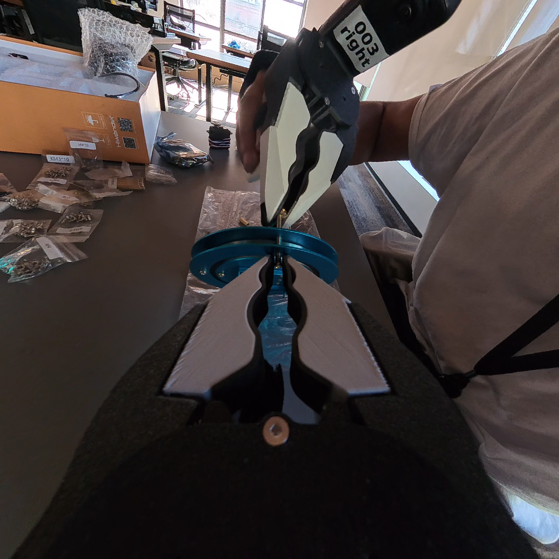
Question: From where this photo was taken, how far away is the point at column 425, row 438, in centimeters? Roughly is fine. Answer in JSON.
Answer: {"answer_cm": 5}

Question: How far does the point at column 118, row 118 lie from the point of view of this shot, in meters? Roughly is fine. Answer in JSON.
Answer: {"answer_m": 0.34}

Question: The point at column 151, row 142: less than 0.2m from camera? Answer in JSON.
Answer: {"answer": false}

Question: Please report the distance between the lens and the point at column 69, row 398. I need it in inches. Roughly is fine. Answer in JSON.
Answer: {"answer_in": 6}

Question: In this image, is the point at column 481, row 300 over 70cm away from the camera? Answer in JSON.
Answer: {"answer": false}

